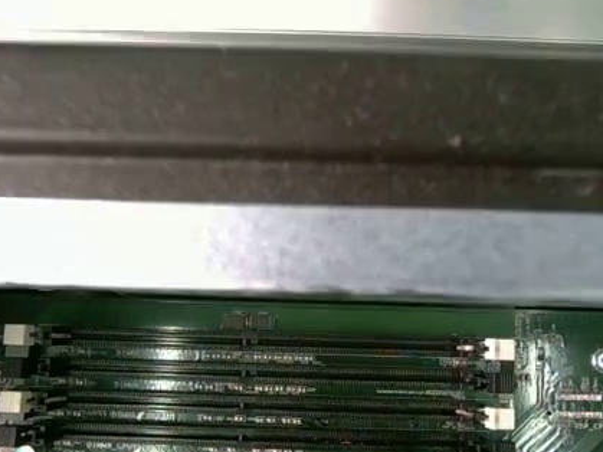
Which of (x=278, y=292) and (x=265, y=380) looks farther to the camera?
(x=265, y=380)

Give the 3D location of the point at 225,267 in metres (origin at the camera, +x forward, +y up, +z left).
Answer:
(0.043, -0.003, 0.006)

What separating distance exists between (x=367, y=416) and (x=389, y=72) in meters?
0.156

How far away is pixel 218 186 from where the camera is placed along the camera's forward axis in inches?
1.71

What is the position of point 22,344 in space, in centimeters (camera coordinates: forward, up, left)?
(17.3, -3.6, 8.4)

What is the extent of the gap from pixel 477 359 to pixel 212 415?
0.088 metres

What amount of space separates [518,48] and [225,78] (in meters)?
0.210

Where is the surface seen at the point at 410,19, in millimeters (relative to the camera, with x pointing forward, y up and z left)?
(227, 80, -43)

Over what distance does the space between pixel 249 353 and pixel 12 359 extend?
0.072 m

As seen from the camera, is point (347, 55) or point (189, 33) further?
point (189, 33)

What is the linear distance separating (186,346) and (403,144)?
0.159 metres

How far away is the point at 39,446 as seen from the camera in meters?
0.181

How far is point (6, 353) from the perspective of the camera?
17.4 cm

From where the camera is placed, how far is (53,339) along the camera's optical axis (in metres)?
0.182

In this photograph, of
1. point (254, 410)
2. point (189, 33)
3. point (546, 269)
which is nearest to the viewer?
point (546, 269)

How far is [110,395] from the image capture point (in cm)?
18.5

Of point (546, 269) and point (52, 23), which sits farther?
point (52, 23)

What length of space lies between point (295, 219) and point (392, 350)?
149 millimetres

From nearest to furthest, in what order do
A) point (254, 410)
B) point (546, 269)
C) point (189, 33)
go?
point (546, 269), point (254, 410), point (189, 33)

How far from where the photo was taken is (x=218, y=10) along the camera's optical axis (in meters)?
0.231

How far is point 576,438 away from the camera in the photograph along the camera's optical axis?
0.177 meters

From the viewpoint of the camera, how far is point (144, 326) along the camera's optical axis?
0.190m

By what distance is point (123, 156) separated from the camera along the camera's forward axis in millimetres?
44
